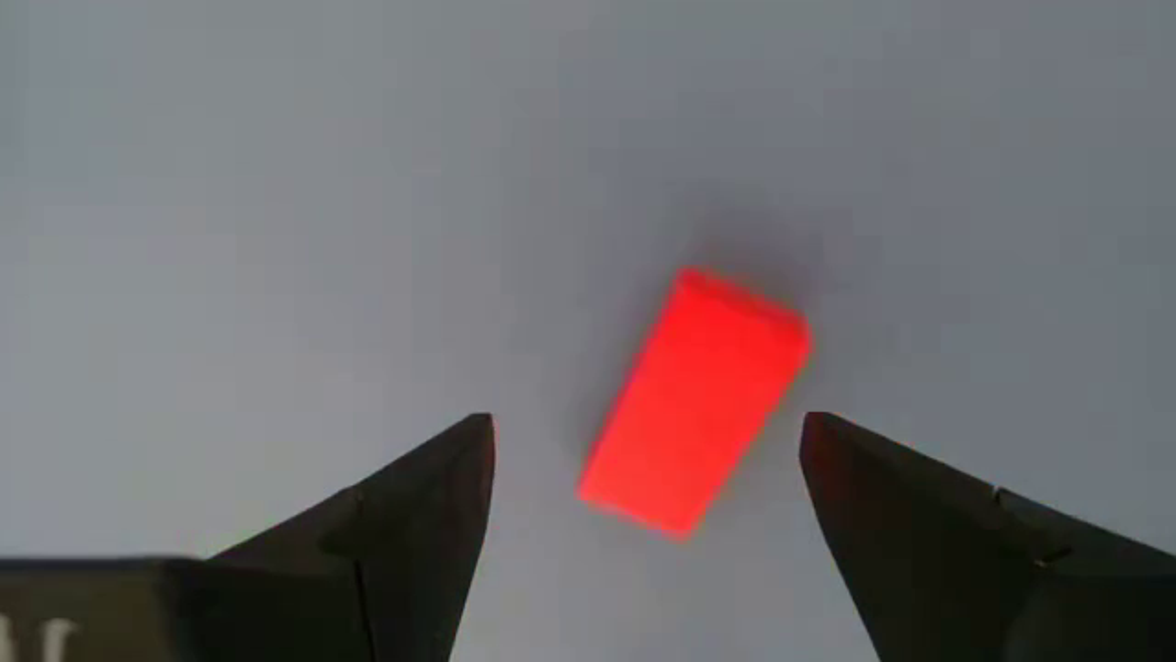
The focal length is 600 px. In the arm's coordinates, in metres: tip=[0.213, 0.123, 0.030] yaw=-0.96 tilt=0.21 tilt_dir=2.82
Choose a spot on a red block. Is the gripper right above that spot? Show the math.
Red block: pixel (724, 352)
Spot straight below the gripper: (658, 370)
Offset right in the picture ≈ 0.013 m
Offset up in the picture ≈ 0.005 m
Picture right, in the arm's axes = (cos(yaw), sin(yaw)) = (cos(-0.96), sin(-0.96)) = (0.574, -0.819)
Picture up, in the arm's axes = (-sin(yaw), cos(yaw)) = (0.819, 0.574)
Move = offset right · picture right + offset up · picture up = 0.013 · (0.574, -0.819) + 0.005 · (0.819, 0.574) = (0.012, -0.008) m
Target = tip + move = (0.213, 0.123) + (0.012, -0.008) = (0.225, 0.115) m
Distance to move = √(0.012² + (-0.008)²) = 0.014 m
Lined up (within 0.02 m)? 0.014 < 0.02, so yes
